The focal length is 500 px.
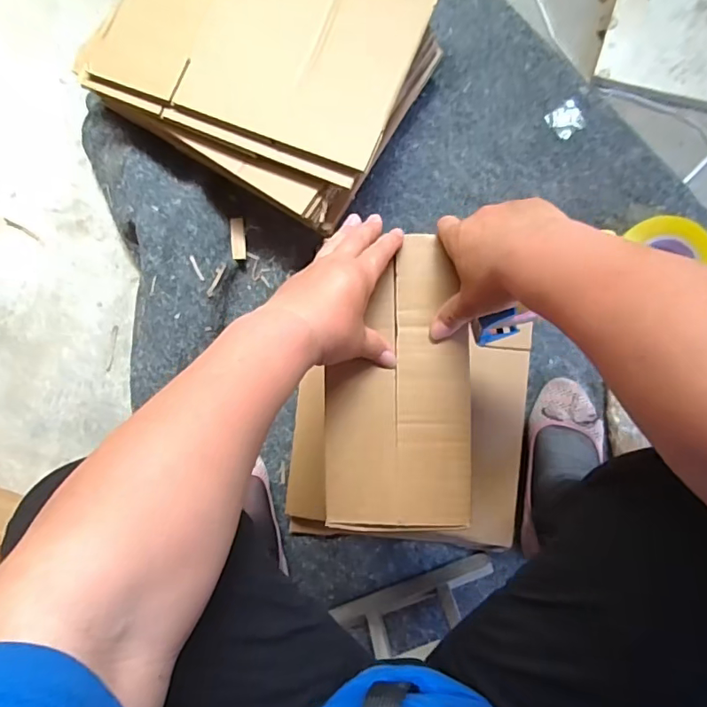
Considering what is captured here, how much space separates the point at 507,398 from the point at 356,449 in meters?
0.29

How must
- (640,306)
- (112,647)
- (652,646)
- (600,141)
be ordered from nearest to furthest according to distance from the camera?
(112,647)
(640,306)
(652,646)
(600,141)

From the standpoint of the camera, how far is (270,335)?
1.033 ft

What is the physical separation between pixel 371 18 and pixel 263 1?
0.454 ft

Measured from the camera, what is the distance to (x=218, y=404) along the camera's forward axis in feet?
0.90

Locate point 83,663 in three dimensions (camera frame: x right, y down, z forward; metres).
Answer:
(-0.106, 0.123, 0.193)

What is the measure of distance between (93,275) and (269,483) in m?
0.41

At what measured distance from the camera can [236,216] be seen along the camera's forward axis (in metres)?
0.73

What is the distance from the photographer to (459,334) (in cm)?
43.6

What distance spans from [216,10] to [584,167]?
51.6cm

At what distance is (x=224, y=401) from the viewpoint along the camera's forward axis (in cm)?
27.5

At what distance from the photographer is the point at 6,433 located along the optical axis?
74.8 centimetres

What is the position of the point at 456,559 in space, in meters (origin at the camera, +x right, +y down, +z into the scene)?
(0.139, 0.281, 0.664)

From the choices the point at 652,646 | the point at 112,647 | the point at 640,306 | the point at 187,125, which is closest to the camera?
the point at 112,647

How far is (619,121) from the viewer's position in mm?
694

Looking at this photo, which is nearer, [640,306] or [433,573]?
[640,306]

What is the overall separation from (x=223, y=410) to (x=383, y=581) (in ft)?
1.63

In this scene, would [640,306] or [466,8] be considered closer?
[640,306]

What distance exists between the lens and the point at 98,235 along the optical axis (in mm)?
764

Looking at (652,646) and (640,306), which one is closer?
(640,306)

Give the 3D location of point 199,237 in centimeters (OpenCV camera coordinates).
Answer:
(-20.6, -15.3, 67.8)

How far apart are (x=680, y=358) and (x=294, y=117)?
0.55 metres

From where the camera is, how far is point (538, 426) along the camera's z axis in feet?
2.06
